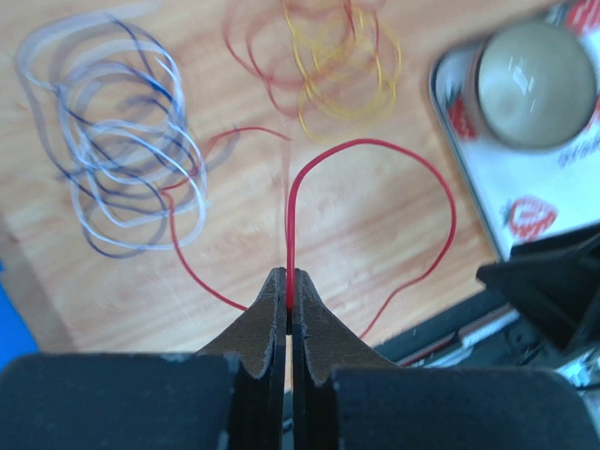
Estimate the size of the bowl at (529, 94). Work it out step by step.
Real size ≈ 12.6 cm
Edge pixels: (513, 147), (553, 25)
Size in the image = √((553 − 513)² + (147 − 25)²) = 128 px
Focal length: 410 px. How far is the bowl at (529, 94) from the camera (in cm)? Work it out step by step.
Distance from the camera = focal length × real size ÷ size in the image = 410 × 12.6 ÷ 128 = 40.4 cm
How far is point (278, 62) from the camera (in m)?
0.418
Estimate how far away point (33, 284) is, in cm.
39.1
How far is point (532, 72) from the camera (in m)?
0.416
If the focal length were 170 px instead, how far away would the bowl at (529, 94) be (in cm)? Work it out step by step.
Distance from the camera = focal length × real size ÷ size in the image = 170 × 12.6 ÷ 128 = 16.7 cm
